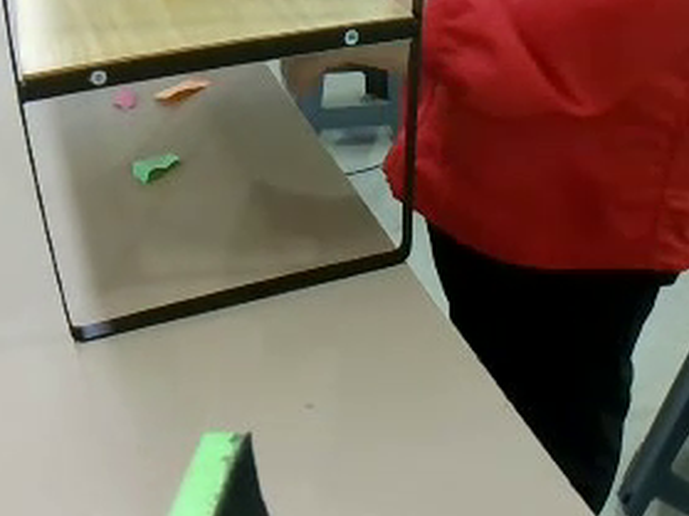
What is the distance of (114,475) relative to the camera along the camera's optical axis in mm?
427

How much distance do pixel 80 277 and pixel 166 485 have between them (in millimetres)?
188

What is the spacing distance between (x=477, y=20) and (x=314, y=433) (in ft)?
0.847

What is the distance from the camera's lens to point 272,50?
1.445 ft

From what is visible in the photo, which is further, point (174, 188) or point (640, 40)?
point (174, 188)

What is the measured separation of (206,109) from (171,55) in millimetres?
319

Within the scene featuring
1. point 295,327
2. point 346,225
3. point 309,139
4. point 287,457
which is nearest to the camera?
point 287,457

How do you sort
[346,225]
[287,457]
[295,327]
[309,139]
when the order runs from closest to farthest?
[287,457] → [295,327] → [346,225] → [309,139]

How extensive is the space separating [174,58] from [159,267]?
174 mm

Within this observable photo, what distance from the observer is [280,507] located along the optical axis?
15.98 inches

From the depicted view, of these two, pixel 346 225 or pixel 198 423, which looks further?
pixel 346 225

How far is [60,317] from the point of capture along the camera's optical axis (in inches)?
20.83

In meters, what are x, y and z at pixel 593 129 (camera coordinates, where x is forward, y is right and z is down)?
(0.553, 0.158, -0.081)

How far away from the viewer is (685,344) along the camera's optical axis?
1727 millimetres

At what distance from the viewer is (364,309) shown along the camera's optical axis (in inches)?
20.49

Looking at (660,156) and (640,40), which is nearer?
(640,40)

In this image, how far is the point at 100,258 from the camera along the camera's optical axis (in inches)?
22.69

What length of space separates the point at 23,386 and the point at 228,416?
0.402 ft

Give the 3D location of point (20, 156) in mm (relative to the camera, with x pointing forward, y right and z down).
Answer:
(697, -264, -78)

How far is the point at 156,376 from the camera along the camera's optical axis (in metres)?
0.482

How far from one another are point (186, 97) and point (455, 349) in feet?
1.268

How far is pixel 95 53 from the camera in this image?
16.56 inches

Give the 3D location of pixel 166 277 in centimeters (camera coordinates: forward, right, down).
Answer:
(55.5, -11.1, 1.3)
